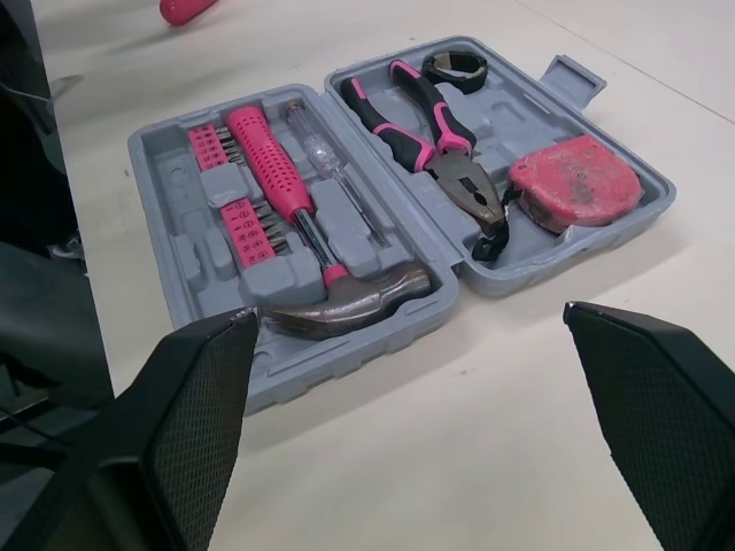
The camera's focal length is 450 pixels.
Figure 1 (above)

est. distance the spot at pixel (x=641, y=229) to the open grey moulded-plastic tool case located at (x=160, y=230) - 245 mm
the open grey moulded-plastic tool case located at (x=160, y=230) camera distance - 227 mm
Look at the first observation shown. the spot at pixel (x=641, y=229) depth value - 230 mm
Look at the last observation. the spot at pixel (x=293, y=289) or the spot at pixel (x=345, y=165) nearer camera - The spot at pixel (x=293, y=289)
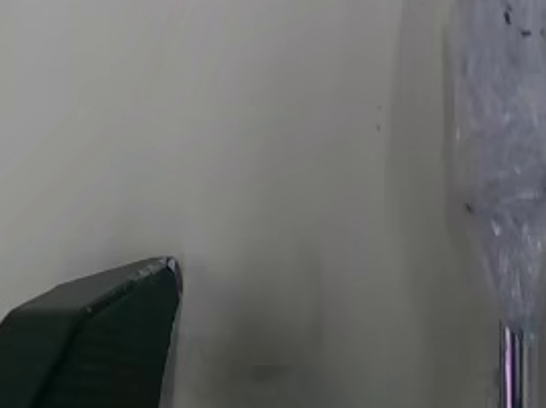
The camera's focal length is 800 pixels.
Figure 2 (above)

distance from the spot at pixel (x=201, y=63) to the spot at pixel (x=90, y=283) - 41 mm
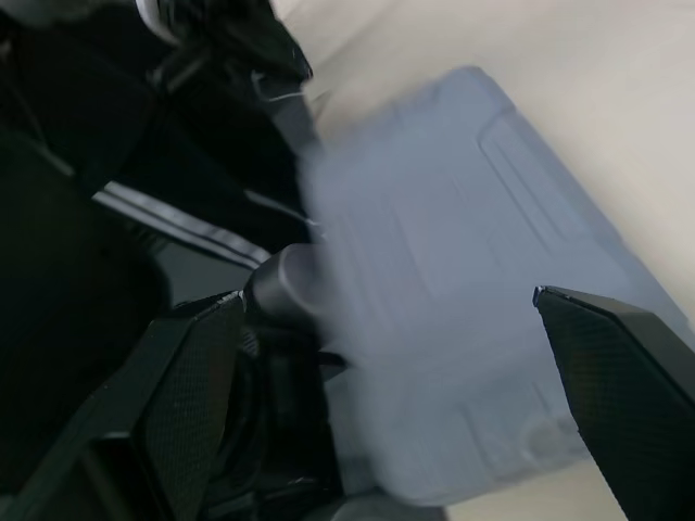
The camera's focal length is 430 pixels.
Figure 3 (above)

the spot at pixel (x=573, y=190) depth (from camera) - 180 mm
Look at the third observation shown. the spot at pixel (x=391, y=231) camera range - 212 mm
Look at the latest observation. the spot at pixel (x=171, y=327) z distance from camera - 72 mm
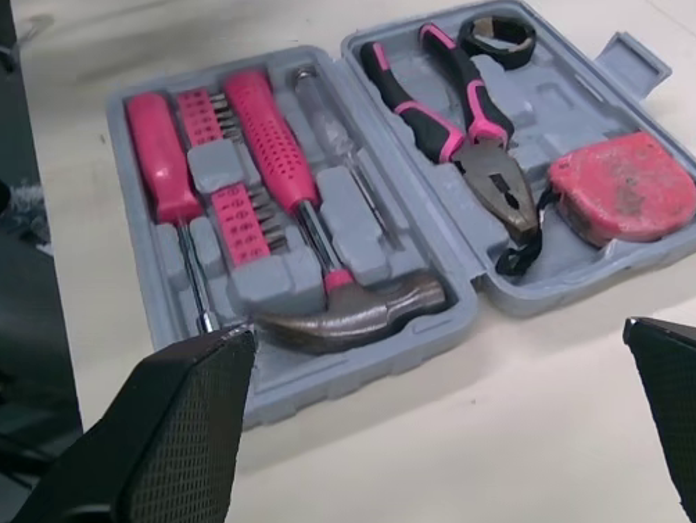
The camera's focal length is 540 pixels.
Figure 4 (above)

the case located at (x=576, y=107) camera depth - 284 mm
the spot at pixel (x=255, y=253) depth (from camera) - 237 mm
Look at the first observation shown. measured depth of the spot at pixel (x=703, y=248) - 228 mm
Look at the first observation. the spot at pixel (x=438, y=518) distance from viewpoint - 159 mm
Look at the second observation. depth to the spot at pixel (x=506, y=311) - 97 mm
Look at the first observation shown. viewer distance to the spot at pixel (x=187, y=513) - 64 mm
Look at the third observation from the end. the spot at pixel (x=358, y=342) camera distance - 105 mm
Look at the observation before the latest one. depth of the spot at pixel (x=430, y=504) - 158 mm
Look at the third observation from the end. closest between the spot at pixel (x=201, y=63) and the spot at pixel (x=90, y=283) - The spot at pixel (x=90, y=283)
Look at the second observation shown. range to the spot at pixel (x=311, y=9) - 116 mm
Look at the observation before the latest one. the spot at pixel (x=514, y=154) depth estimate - 199 mm
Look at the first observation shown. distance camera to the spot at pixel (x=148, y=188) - 245 mm
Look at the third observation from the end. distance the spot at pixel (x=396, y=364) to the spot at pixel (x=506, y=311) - 16 mm
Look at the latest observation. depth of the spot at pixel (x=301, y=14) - 377 mm
